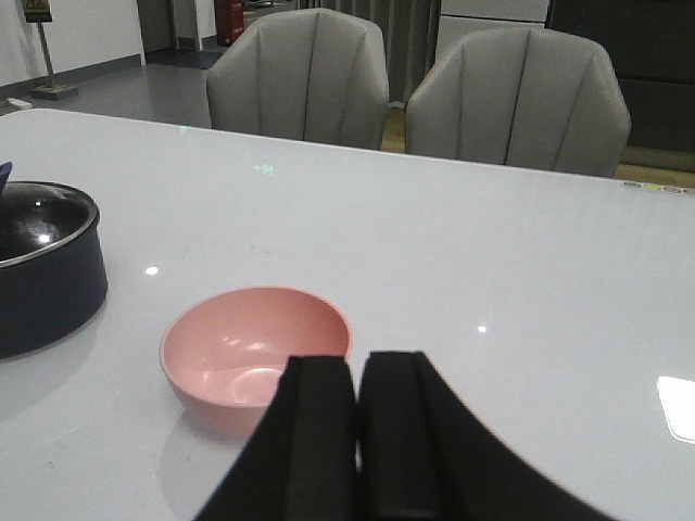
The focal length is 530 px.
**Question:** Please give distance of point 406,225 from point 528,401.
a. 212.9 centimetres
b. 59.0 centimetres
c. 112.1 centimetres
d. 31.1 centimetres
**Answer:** d.

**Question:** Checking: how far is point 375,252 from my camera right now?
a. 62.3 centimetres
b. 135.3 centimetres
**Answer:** a.

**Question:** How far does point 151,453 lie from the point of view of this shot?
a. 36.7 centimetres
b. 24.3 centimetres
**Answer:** a.

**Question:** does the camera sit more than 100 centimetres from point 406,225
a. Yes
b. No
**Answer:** b.

